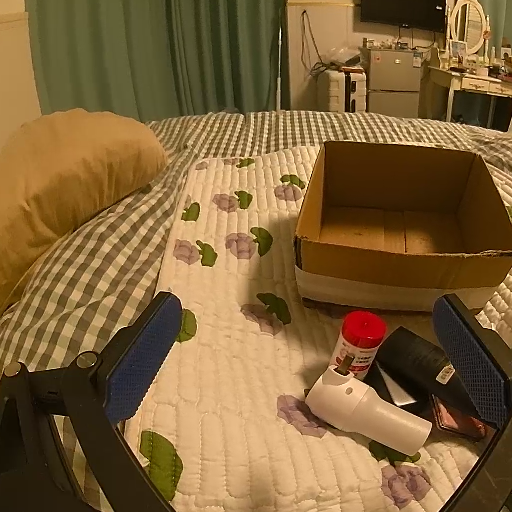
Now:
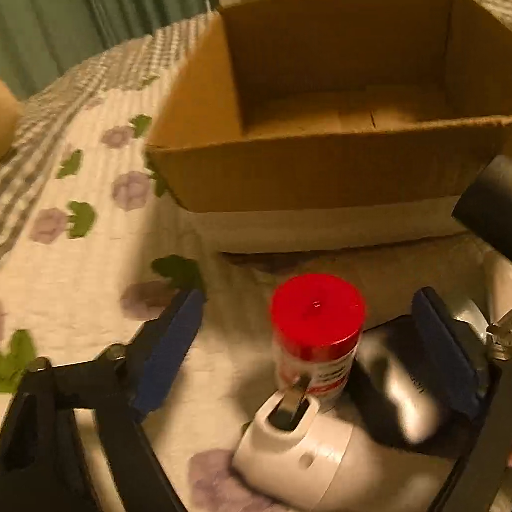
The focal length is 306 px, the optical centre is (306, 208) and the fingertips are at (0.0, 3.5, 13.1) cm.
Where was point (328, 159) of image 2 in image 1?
[378, 261]
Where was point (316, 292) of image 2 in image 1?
[364, 318]
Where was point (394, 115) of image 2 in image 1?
[419, 234]
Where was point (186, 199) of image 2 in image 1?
[304, 264]
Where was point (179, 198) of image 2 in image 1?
[301, 262]
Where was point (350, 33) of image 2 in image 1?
[402, 176]
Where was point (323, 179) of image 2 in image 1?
[375, 269]
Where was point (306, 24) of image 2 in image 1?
[375, 166]
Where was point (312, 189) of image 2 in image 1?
[366, 273]
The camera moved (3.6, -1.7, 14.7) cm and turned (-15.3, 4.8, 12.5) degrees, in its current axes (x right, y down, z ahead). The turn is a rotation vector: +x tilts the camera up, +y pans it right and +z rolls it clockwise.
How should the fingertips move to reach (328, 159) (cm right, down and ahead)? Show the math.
Same point in image 1: (378, 261)
Lens distortion: too large to triangulate
Estimated depth ≈ 11.8 cm
Right of the camera = (x − centre x) × depth ÷ focal length = (328 − 306) × 11.8 ÷ 306 = 0.8 cm
Down from the camera = (y − centre y) × depth ÷ focal length = (159 − 208) × 11.8 ÷ 306 = -1.9 cm
From the fingertips = (right, down, depth) − fingertips = (0.8, -1.9, 11.8) − (0.0, 3.5, 13.1) = (0.8, -5.4, -1.3) cm
Is that point where the fingertips would close? no
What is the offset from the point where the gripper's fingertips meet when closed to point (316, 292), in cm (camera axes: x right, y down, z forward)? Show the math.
Same point in image 1: (364, 318)
Lens distortion: too large to triangulate
Estimated depth ≈ 11.4 cm
Right of the camera = (x − centre x) × depth ÷ focal length = (316 − 306) × 11.4 ÷ 306 = 0.4 cm
Down from the camera = (y − centre y) × depth ÷ focal length = (292 − 208) × 11.4 ÷ 306 = 3.1 cm
From the fingertips = (right, down, depth) − fingertips = (0.4, 3.1, 11.4) − (0.0, 3.5, 13.1) = (0.4, -0.4, -1.7) cm
Is that point where the fingertips would close? yes
